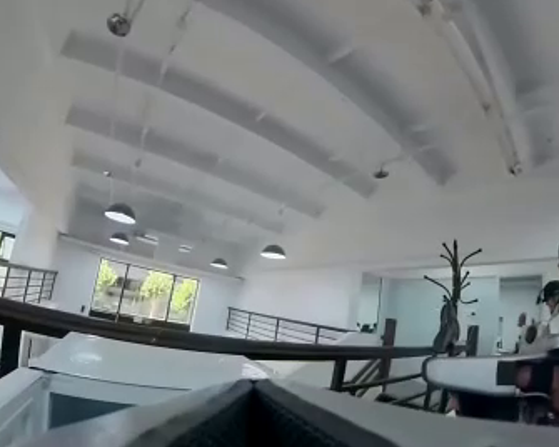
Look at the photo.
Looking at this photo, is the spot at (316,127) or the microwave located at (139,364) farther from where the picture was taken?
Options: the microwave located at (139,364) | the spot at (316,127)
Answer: the spot at (316,127)
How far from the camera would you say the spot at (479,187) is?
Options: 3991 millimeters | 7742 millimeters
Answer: 3991 millimeters
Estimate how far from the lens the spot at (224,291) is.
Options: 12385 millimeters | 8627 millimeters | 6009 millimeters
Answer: 6009 millimeters
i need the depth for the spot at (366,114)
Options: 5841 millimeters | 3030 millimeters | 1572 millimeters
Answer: 3030 millimeters
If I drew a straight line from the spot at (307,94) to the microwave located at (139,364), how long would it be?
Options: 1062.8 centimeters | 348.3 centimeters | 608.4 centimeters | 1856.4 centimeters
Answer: 348.3 centimeters
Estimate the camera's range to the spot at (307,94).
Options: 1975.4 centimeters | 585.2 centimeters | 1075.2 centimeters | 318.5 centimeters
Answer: 318.5 centimeters
